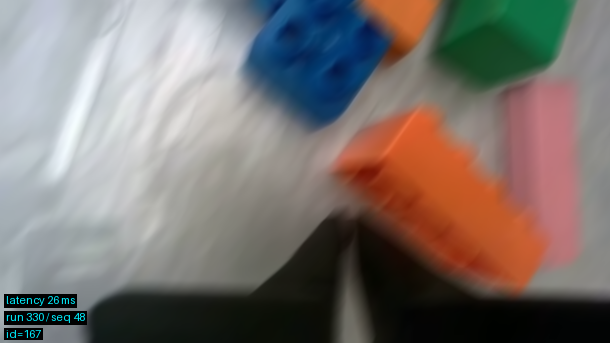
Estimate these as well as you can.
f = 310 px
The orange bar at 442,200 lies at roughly 86 mm from the camera.
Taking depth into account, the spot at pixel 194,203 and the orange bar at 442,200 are 73 mm apart.
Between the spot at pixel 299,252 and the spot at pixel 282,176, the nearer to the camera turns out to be the spot at pixel 299,252.
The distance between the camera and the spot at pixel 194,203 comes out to 95 mm.
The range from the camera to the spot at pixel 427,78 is 122 mm.
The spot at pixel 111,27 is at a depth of 87 mm.
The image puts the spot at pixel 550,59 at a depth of 101 mm.
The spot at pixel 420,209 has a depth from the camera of 91 mm.
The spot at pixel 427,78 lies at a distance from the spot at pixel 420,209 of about 59 mm.
